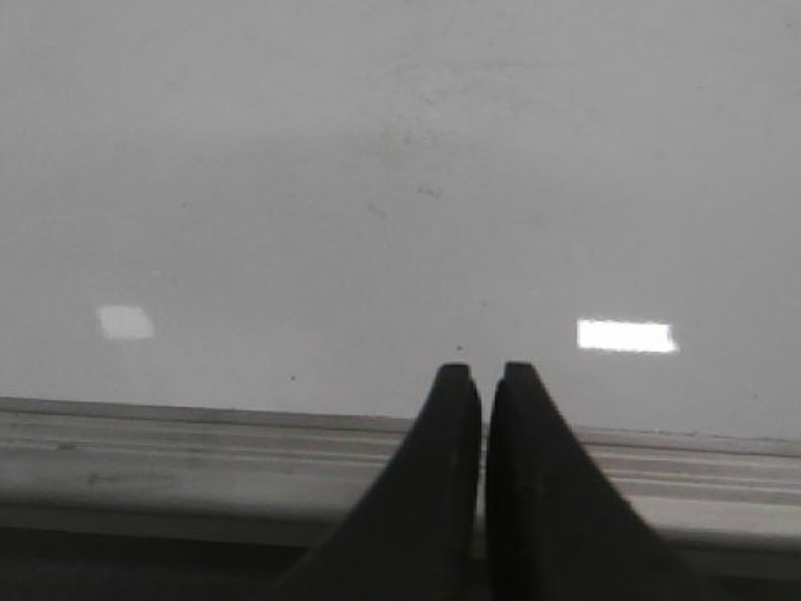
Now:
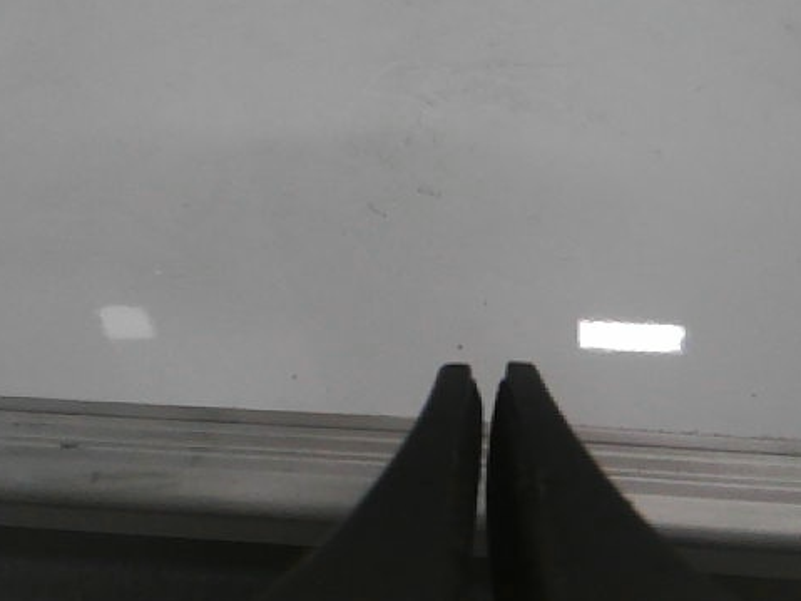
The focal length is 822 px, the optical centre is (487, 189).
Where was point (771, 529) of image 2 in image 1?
[771, 531]
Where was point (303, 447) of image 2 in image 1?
[302, 448]
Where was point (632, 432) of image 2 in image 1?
[632, 433]
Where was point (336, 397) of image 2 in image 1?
[335, 398]
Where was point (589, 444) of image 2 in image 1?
[588, 445]
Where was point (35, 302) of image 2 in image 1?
[34, 302]
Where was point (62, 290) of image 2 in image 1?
[60, 290]
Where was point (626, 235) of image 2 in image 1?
[626, 235]
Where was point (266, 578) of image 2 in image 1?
[265, 579]
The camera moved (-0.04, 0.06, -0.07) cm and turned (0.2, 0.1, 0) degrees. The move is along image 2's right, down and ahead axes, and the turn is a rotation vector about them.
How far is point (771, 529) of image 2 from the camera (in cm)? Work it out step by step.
Match in image 1: (771, 531)
Lens distortion: small
Without the rotation = (771, 531) rotated by (-0.2, -0.1, 0) degrees = (770, 534)
Disparity in y = 534 - 529 = 5 px, too small to triangulate
Estimated depth ≈ 16.9 cm
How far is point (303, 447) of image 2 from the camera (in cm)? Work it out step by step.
Match in image 1: (302, 448)
Lens distortion: small
Without the rotation = (302, 448) rotated by (-0.2, -0.1, 0) degrees = (300, 451)
Disparity in y = 451 - 447 = 4 px, too small to triangulate
Estimated depth ≈ 17.9 cm
